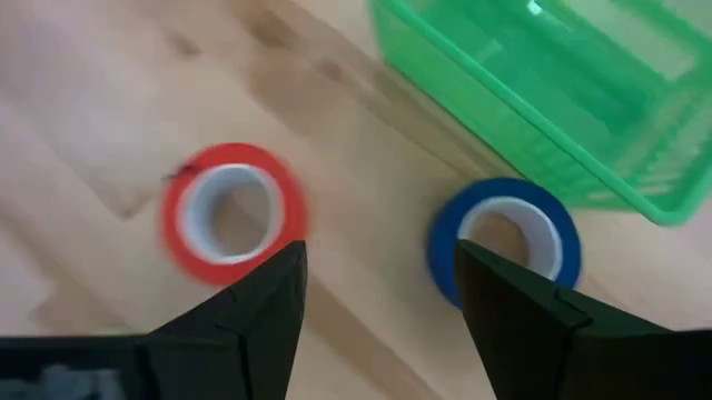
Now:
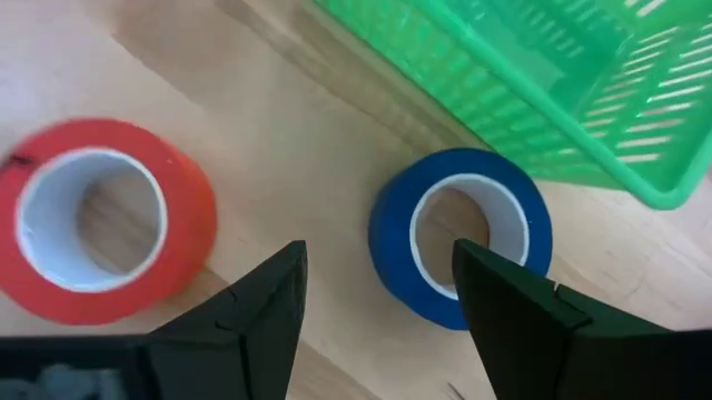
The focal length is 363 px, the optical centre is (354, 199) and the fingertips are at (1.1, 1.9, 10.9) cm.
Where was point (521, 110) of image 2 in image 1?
[552, 148]
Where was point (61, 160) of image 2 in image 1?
[215, 170]
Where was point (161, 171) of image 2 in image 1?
[281, 182]
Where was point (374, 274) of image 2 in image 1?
[431, 280]
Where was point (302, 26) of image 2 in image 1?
[381, 84]
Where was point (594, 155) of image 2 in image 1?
[609, 183]
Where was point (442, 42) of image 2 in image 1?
[489, 96]
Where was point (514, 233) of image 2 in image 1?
[546, 250]
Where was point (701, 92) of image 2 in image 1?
[708, 138]
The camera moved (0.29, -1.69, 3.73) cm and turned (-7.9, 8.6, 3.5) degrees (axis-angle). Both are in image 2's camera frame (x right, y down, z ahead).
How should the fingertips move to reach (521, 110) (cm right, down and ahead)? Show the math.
Match in image 1: (552, 148)
Lens distortion: small
With the camera's turn undone = (552, 148) rotated by (7.9, -8.6, -3.5) degrees = (486, 91)
Parallax in x = 486 − 521 = -35 px
Pixels from centre = 486 − 354 = 132 px
Depth = (focal length × move right − pixels from centre × move ahead) ÷ parallax = (363 × 0.29 − 132 × 3.73) ÷ (-35) = (105.27 − 492.36) ÷ (-35) = -387.09 ÷ (-35) = 11.1 cm
Right of the camera = (x − centre x) × depth ÷ focal length = (521 − 354) × 11.1 ÷ 363 = 5.1 cm
Down from the camera = (y − centre y) × depth ÷ focal length = (110 − 199) × 11.1 ÷ 363 = -2.7 cm
From the fingertips = (right, down, depth) − fingertips = (5.1, -2.7, 11.1) − (1.1, 1.9, 10.9) = (4.0, -4.6, 0.2) cm
If I closed now, would that point be between the fingertips? no
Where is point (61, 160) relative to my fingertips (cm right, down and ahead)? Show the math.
Match in image 1: (215, 170)
Lens distortion: small
With the camera's turn undone = (215, 170) rotated by (7.9, -8.6, -3.5) degrees = (141, 126)
Parallax in x = 141 − 61 = 80 px
Pixels from centre = 141 − 354 = -213 px
Depth = (focal length × move right − pixels from centre × move ahead) ÷ parallax = (363 × 0.29 − (-213) × 3.73) ÷ 80 = (105.27 − (-794.49)) ÷ 80 = 899.76 ÷ 80 = 11.2 cm
Right of the camera ≈ -9.2 cm
Down from the camera ≈ -1.2 cm
From the fingertips = (right, down, depth) − fingertips = (-9.2, -1.2, 11.2) − (1.1, 1.9, 10.9) = (-10.3, -3.1, 0.3) cm
If I closed now, would that point be between the fingertips? no
